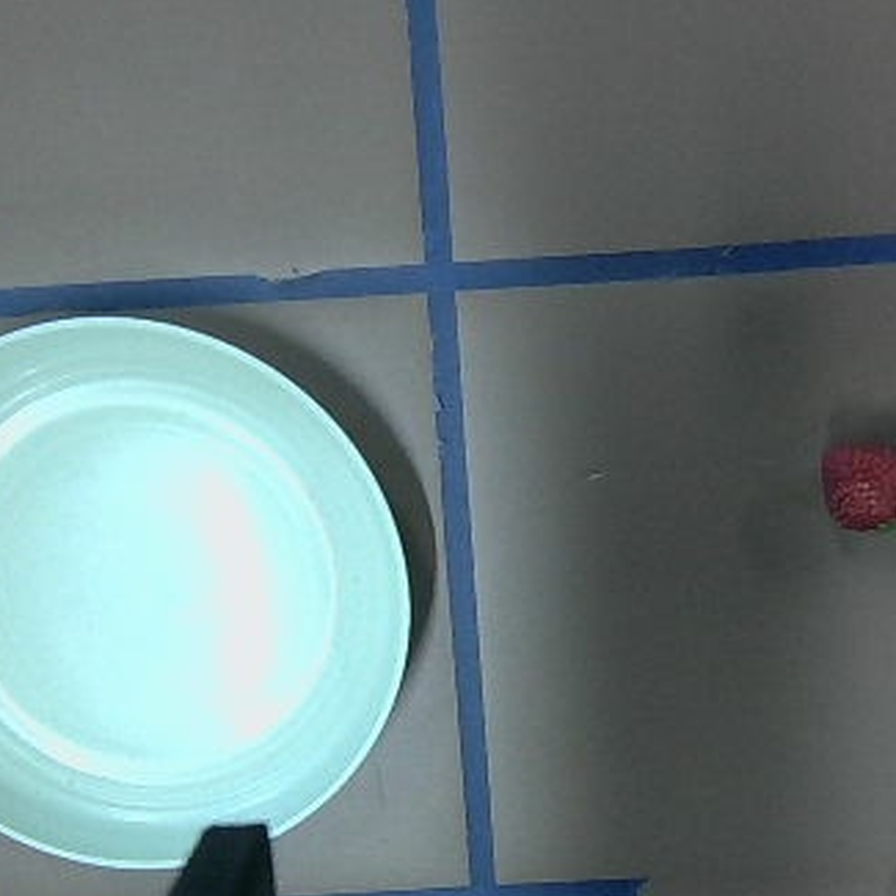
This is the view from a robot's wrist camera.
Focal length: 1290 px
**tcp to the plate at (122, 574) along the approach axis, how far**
12.0 inches.

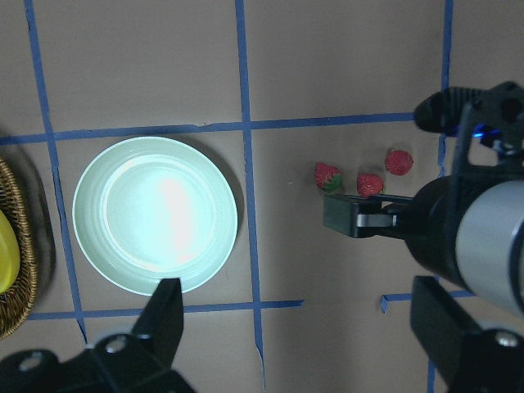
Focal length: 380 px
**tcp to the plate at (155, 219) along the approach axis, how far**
12.4 inches.

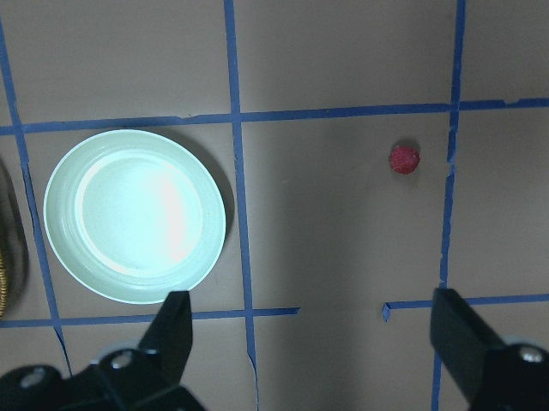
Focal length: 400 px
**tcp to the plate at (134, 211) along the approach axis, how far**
11.6 inches.

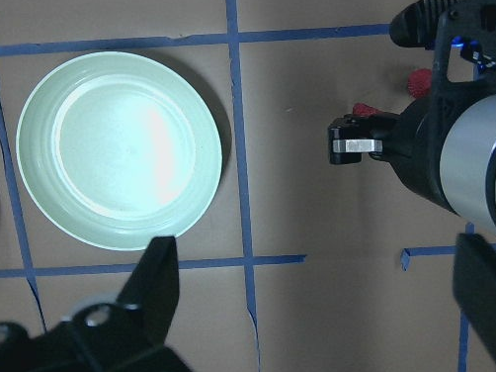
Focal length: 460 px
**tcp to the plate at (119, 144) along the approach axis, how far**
11.9 inches.

